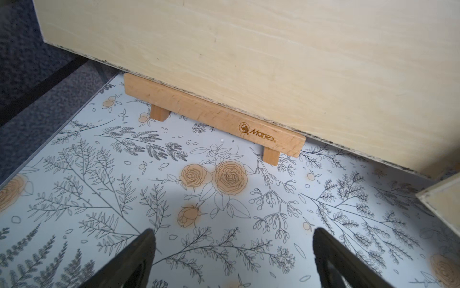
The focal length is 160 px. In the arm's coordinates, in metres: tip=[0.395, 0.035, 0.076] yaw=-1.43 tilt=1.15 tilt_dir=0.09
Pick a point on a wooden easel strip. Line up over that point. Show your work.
Wooden easel strip: at (230, 121)
Where the gripper would land: (225, 250)
Error right in the picture: about -0.001 m
Error up in the picture: about 0.092 m
Picture right, in the arm's axes = (cos(yaw), sin(yaw)) = (cos(-1.43), sin(-1.43)) = (0.140, -0.990)
Picture up, in the arm's axes = (-sin(yaw), cos(yaw)) = (0.990, 0.140)
Move = error right * picture right + error up * picture up = -0.001 * (0.140, -0.990) + 0.092 * (0.990, 0.140) = (0.091, 0.014) m
Target = tip + move = (0.395, 0.035) + (0.091, 0.014) = (0.486, 0.049) m
Distance to move = sqrt(0.091^2 + 0.014^2) = 0.092 m
Lined up to begin with (within 0.02 m)? 0.092 >= 0.02, so no
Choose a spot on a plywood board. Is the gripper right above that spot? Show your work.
Plywood board: at (347, 71)
Where the gripper would land: (225, 250)
Error right in the picture: about 0.089 m
Error up in the picture: about 0.103 m
Picture right, in the arm's axes = (cos(yaw), sin(yaw)) = (cos(-1.43), sin(-1.43)) = (0.140, -0.990)
Picture up, in the arm's axes = (-sin(yaw), cos(yaw)) = (0.990, 0.140)
Move = error right * picture right + error up * picture up = 0.089 * (0.140, -0.990) + 0.103 * (0.990, 0.140) = (0.114, -0.074) m
Target = tip + move = (0.395, 0.035) + (0.114, -0.074) = (0.509, -0.039) m
Distance to move = sqrt(0.114^2 + (-0.074)^2) = 0.136 m
Lined up (within 0.02 m)? 0.136 >= 0.02, so no
